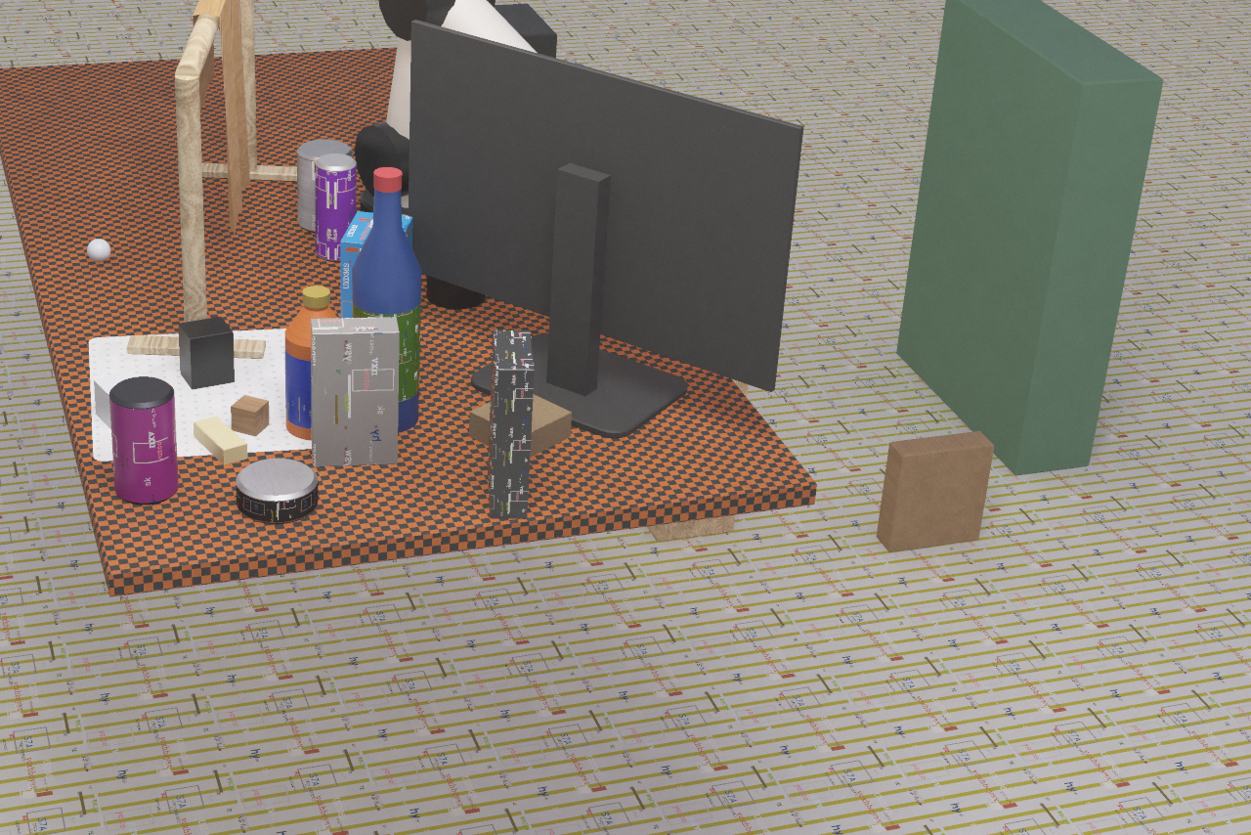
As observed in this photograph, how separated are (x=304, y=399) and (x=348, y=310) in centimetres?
19.6

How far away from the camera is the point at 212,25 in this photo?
251.6cm

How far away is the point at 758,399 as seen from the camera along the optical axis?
14.144 feet

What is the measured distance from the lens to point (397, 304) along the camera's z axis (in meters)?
2.334

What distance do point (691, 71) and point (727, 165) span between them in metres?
3.764

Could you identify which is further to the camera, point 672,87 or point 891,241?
point 672,87

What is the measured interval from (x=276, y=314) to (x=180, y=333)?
0.670 ft

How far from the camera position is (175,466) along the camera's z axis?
2.250 meters

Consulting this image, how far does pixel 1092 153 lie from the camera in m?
3.797

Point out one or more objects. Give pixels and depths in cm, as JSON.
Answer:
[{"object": "ball", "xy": [99, 250], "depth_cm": 273.6}, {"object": "can", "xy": [277, 491], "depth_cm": 222.0}]

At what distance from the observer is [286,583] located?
3.622m

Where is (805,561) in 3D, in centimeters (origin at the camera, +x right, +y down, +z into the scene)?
(31.9, 25.5, 378.7)

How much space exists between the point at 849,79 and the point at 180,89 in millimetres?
3857

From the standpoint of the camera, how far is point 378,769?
3200mm

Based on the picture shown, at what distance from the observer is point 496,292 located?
8.348ft

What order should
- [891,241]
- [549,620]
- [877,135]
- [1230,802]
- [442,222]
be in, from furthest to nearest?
[877,135] → [891,241] → [549,620] → [1230,802] → [442,222]

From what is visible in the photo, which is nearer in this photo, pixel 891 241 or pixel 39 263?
pixel 39 263

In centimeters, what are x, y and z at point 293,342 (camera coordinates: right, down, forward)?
(-36.2, -8.2, 233.6)
